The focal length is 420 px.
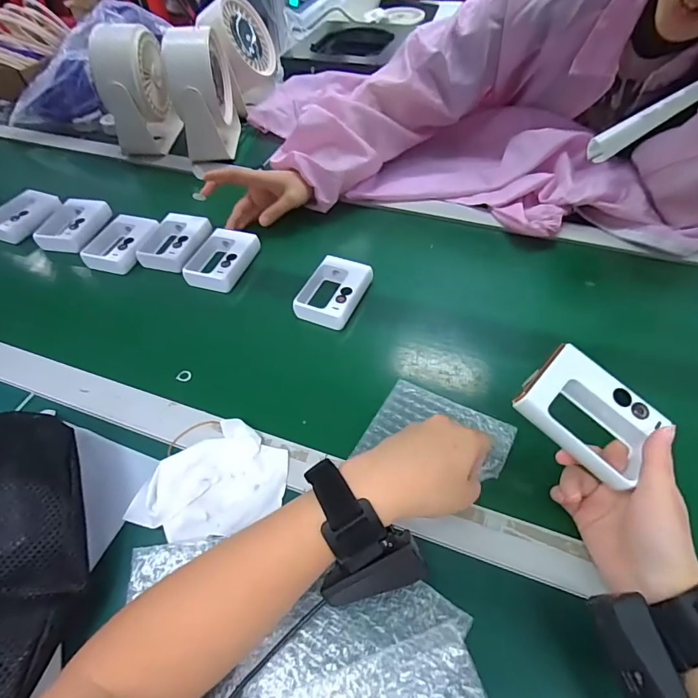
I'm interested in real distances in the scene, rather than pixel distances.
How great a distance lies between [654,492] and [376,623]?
0.210m

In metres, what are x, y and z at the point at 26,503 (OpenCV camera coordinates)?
(-0.246, 0.118, 0.323)

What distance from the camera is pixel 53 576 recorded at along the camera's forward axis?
0.299m

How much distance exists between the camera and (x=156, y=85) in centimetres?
69.7

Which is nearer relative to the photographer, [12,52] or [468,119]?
[468,119]

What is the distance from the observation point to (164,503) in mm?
358

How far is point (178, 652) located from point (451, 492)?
0.639 ft

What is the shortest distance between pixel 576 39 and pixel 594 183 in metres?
0.184

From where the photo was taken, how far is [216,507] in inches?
14.39

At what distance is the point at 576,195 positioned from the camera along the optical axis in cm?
57.3

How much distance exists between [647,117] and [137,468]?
633 mm

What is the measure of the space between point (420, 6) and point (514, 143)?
2.653 feet

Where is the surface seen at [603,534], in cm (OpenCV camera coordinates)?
(19.1, 14.0, 31.9)

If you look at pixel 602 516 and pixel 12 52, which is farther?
pixel 12 52

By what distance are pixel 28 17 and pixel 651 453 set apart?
1.252m

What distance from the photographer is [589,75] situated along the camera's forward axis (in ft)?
1.919

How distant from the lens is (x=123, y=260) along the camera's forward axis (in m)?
0.557

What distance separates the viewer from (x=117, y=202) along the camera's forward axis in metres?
0.799

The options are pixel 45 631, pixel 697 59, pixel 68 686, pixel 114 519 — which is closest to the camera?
pixel 68 686

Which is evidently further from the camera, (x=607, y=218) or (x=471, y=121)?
(x=471, y=121)

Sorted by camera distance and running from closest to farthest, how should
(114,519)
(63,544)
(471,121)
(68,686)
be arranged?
(68,686) → (63,544) → (114,519) → (471,121)

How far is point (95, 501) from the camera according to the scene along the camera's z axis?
0.348m

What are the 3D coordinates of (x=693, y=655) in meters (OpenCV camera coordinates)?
(0.202, 0.180, 0.249)
